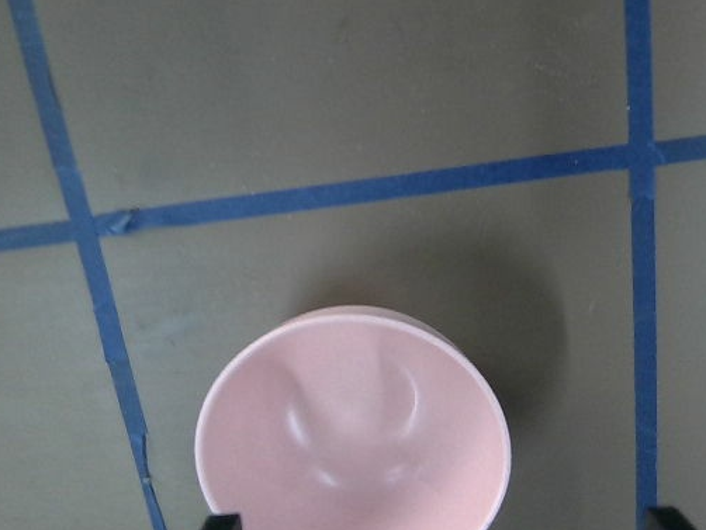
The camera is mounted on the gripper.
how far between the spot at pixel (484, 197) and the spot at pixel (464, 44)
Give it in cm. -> 6.0
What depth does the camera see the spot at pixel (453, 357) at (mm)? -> 226
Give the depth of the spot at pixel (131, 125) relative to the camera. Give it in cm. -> 27.0
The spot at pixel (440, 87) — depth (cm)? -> 25.7
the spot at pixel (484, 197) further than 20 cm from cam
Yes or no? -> yes
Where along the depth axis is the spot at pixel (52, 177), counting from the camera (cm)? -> 27.8
